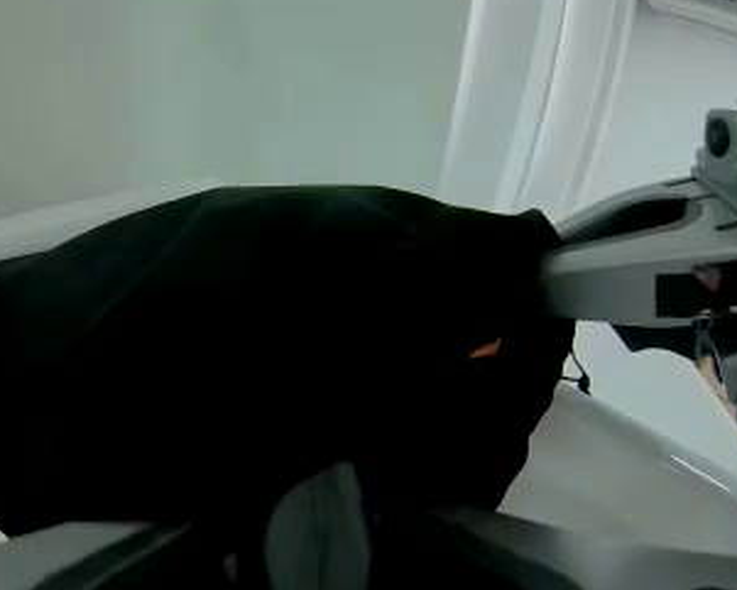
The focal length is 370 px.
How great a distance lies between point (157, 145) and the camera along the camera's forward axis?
1.219 ft

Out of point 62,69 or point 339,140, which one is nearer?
point 62,69

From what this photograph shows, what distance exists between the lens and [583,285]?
0.137 m

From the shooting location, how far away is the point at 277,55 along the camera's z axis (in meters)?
0.462

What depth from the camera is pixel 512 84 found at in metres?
0.821

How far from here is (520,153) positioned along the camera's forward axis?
954mm

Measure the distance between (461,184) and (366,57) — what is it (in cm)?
44.8

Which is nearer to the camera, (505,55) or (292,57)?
(292,57)

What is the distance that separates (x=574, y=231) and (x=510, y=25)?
0.875 meters

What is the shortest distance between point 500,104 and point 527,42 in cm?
15.8

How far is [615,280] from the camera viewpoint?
12.8 cm

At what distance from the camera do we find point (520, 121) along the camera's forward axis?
34.33 inches

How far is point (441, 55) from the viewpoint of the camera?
2.557ft

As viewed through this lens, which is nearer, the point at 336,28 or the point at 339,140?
the point at 336,28

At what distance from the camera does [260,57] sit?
1.445ft

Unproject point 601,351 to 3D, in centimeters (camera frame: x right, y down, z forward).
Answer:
(50.0, 11.3, 75.0)

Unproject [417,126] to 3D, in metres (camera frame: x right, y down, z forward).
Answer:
(0.117, -0.377, 0.807)

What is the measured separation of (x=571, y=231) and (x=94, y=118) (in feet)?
1.389

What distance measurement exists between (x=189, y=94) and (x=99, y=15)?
0.450ft

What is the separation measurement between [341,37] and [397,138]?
0.262 metres

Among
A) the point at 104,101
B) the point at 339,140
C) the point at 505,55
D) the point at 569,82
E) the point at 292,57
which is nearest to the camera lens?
the point at 104,101

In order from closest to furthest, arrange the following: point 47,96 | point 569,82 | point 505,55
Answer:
1. point 47,96
2. point 505,55
3. point 569,82

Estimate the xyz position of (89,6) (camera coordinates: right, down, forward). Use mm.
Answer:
(-254, -292, 245)
